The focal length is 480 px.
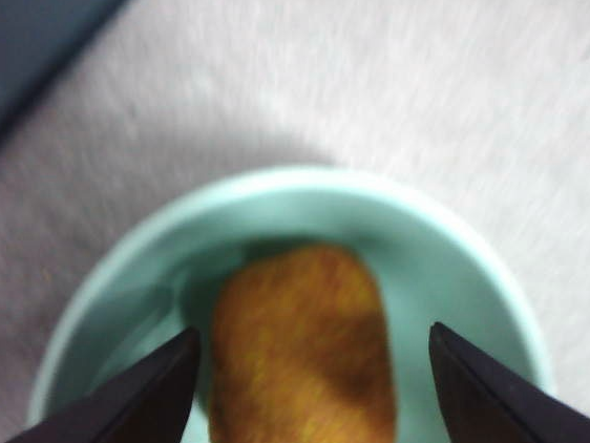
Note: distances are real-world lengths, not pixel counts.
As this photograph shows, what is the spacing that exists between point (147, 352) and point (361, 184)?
3.16 inches

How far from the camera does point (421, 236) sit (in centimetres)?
12.5

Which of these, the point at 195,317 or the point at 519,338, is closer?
the point at 519,338

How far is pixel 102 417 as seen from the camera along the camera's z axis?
8.2cm

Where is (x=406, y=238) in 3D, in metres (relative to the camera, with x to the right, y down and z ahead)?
(0.031, 0.005, 0.130)

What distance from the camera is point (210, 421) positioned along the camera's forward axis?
0.130m

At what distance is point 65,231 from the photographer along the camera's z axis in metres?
0.161

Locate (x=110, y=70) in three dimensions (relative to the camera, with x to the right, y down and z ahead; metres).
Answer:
(-0.063, -0.052, 0.168)

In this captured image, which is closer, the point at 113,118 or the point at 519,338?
the point at 519,338

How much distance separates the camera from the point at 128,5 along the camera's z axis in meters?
0.171

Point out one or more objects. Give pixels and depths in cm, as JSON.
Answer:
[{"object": "bowl", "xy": [466, 276], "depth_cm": 12.5}, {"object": "golden fruit", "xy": [303, 361], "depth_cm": 11.9}]

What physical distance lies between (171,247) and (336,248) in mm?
47

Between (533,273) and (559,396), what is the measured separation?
0.046m

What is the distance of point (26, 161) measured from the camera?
6.37 inches

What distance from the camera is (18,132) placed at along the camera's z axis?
0.533 ft

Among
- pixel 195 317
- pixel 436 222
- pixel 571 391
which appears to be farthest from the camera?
pixel 571 391

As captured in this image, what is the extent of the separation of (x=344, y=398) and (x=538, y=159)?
0.126 meters

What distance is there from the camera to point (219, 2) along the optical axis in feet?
0.575
